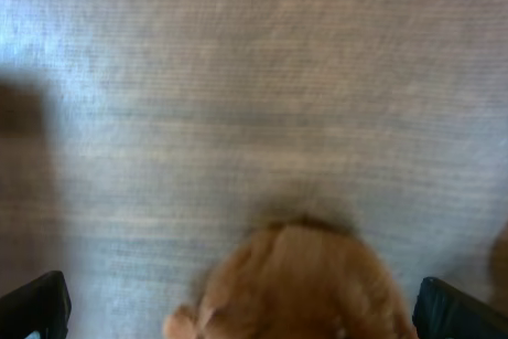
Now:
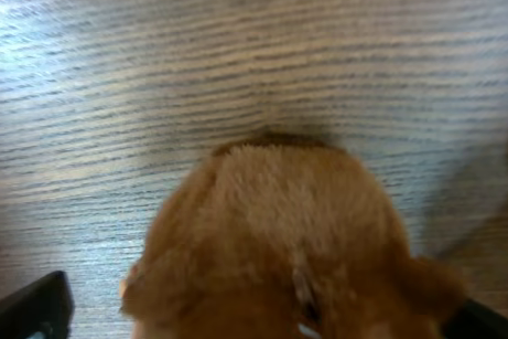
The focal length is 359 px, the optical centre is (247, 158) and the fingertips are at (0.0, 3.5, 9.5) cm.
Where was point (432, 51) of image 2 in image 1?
[436, 179]
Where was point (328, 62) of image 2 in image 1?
[359, 173]
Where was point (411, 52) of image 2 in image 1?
[421, 178]
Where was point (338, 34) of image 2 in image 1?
[368, 157]
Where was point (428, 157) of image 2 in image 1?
[425, 258]
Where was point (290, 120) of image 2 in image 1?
[324, 211]
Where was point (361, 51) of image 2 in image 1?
[385, 171]
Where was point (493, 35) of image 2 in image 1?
[478, 176]
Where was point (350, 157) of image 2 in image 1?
[367, 247]
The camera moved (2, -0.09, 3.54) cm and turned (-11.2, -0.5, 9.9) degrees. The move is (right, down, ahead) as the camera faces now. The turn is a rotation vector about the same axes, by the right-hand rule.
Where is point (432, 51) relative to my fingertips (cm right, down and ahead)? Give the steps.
Same point in image 1: (436, 179)
Lens distortion: small
Corrected for the turn = (436, 179) rotated by (11.2, 0.5, -9.9) degrees = (438, 75)
Disparity in y = 75 - 51 = 24 px
Pixels from centre = 75 - 158 = -83 px
Depth = (focal length × move down - pixels from centre × move ahead) / disparity = (359 × (-0.09) - (-83) × 3.54) / 24 = (-32.31 - (-293.82)) / 24 = 261.51 / 24 = 10.9 cm
Right of the camera = (x - centre x) × depth / focal length = (432 - 247) × 10.9 / 359 = 5.6 cm
Down from the camera = (y - centre y) × depth / focal length = (51 - 158) × 10.9 / 359 = -3.2 cm
From the fingertips = (right, down, depth) - fingertips = (5.6, -3.2, 10.9) - (0.0, 3.5, 9.5) = (5.6, -6.7, 1.4) cm
Would the fingertips close on that exact spot? no
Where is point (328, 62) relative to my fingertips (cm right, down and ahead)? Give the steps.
Same point in image 1: (359, 173)
Lens distortion: small
Corrected for the turn = (359, 173) rotated by (11.2, 0.5, -9.9) degrees = (359, 82)
Disparity in x = 359 - 328 = 31 px
Pixels from centre = 359 - 247 = 112 px
Depth = (focal length × move right - pixels from centre × move ahead) / disparity = (359 × 2 - 112 × 3.54) / 31 = (718 - 396.48) / 31 = 321.52 / 31 = 10.4 cm
Right of the camera = (x - centre x) × depth / focal length = (328 - 247) × 10.4 / 359 = 2.3 cm
Down from the camera = (y - centre y) × depth / focal length = (62 - 158) × 10.4 / 359 = -2.8 cm
From the fingertips = (right, down, depth) - fingertips = (2.3, -2.8, 10.4) - (0.0, 3.5, 9.5) = (2.3, -6.3, 0.9) cm
Would the fingertips close on that exact spot? no
